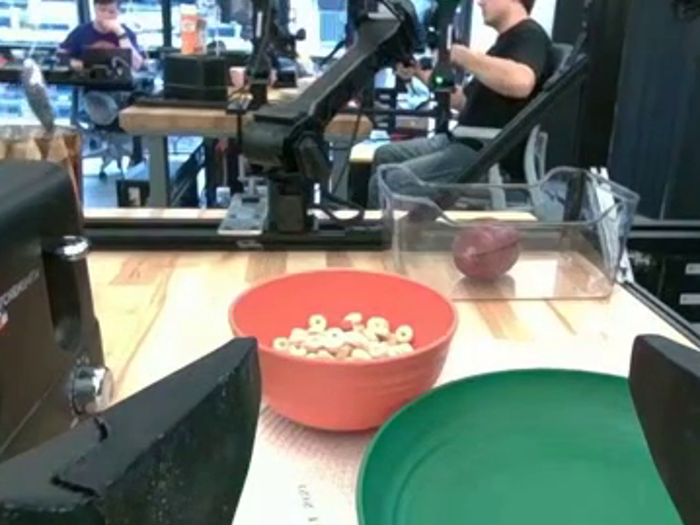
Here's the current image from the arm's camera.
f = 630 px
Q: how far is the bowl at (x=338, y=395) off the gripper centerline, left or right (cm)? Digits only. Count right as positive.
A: -4.1
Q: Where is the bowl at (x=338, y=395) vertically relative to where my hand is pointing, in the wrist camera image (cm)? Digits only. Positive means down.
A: 14.7
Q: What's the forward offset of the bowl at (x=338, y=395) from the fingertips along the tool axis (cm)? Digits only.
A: 22.4
